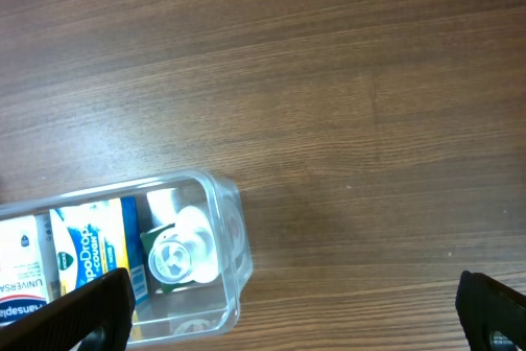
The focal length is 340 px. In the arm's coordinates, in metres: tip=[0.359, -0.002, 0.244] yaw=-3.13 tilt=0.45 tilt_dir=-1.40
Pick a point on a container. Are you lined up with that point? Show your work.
Container: pixel (200, 263)
Spot straight below the gripper: (324, 200)
Offset right in the picture ≈ -0.120 m
Offset up in the picture ≈ -0.061 m
Picture right, in the arm's axes = (cos(yaw), sin(yaw)) = (cos(-3.13), sin(-3.13)) = (-1.000, -0.012)
Picture up, in the arm's axes = (-sin(yaw), cos(yaw)) = (0.012, -1.000)
Move = offset right × picture right + offset up × picture up = -0.120 × (-1.000, -0.012) + (-0.061) × (0.012, -1.000) = (0.119, 0.062) m
Goal = tip + move = (0.359, -0.002) + (0.119, 0.062) = (0.478, 0.060) m
Distance to move = √(0.119² + 0.062²) = 0.134 m
Lined up (within 0.02 m)? 0.134 ≥ 0.02, so no
